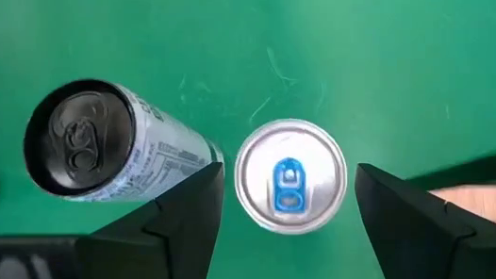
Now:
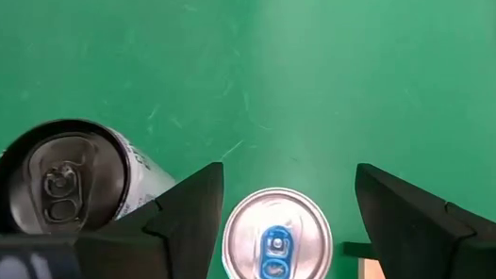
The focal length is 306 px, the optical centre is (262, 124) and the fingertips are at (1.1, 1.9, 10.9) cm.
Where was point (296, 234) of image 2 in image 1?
[308, 165]
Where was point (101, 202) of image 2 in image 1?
[114, 149]
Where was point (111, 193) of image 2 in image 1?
[122, 141]
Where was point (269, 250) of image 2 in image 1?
[281, 181]
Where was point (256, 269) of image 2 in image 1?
[271, 200]
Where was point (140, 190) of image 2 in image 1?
[149, 137]
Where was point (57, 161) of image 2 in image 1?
[76, 117]
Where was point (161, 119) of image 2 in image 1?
[191, 86]
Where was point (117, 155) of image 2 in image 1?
[124, 106]
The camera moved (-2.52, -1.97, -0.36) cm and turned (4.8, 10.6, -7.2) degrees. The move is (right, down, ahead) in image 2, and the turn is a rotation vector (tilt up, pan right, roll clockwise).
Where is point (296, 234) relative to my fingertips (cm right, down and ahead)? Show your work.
In image 1: (308, 165)
Lens distortion: small
Without the rotation = (308, 165) rotated by (-4.8, -10.6, 7.2) degrees = (244, 193)
Disparity in x = 244 - 296 = -52 px
Pixels from centre = 244 - 262 = -18 px
Depth = (focal length · move right - pixels from centre · move ahead) / disparity = (306 · (-2.52) - (-18) · (-0.36)) / (-52) = (-771.12 - 6.48) / (-52) = -777.6 / (-52) = 15.0 cm
Right of the camera = (x - centre x) · depth / focal length = (296 - 262) · 15.0 / 306 = 1.7 cm
Down from the camera = (y - centre y) · depth / focal length = (234 - 124) · 15.0 / 306 = 5.4 cm
Offset = (right, down, depth) - fingertips = (1.7, 5.4, 15.0) - (1.1, 1.9, 10.9) = (0.6, 3.5, 4.1) cm
Between the fingers? no
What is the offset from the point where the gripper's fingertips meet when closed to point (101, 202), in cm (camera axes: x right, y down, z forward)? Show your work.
In image 1: (114, 149)
Lens distortion: small
Without the rotation = (114, 149) rotated by (-4.8, -10.6, 7.2) degrees = (31, 154)
Disparity in x = 31 - 101 = -70 px
Pixels from centre = 31 - 262 = -231 px
Depth = (focal length · move right - pixels from centre · move ahead) / disparity = (306 · (-2.52) - (-231) · (-0.36)) / (-70) = (-771.12 - 83.16) / (-70) = -854.28 / (-70) = 12.2 cm
Right of the camera = (x - centre x) · depth / focal length = (101 - 262) · 12.2 / 306 = -6.4 cm
Down from the camera = (y - centre y) · depth / focal length = (202 - 124) · 12.2 / 306 = 3.1 cm
Offset = (right, down, depth) - fingertips = (-6.4, 3.1, 12.2) - (1.1, 1.9, 10.9) = (-7.5, 1.2, 1.3) cm
Between the fingers? no
